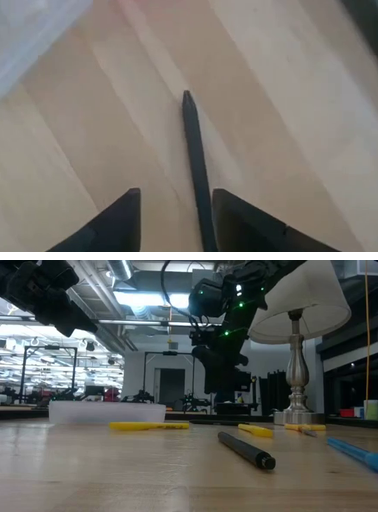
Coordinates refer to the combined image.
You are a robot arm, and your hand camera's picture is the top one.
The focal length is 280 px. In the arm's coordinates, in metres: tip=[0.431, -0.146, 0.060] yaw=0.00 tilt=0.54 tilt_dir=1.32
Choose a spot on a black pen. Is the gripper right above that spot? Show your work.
Black pen: at (200, 190)
Spot straight below the gripper: (148, 200)
Gap right in the picture ~ 0.033 m
Gap up in the picture ~ 0.006 m
Picture right, in the arm's axes = (cos(yaw), sin(yaw)) = (cos(0.00), sin(0.00)) = (1.000, 0.000)
Picture up, in the arm's axes = (-sin(yaw), cos(yaw)) = (0.000, 1.000)
Move = gap right * picture right + gap up * picture up = 0.033 * (1.000, 0.000) + 0.006 * (0.000, 1.000) = (0.033, 0.006) m
Target = tip + move = (0.431, -0.146) + (0.033, 0.006) = (0.464, -0.140) m
Length of the move = sqrt(0.033**2 + 0.006**2) = 0.034 m
Lined up (within 0.02 m)? 0.034 >= 0.02, so no
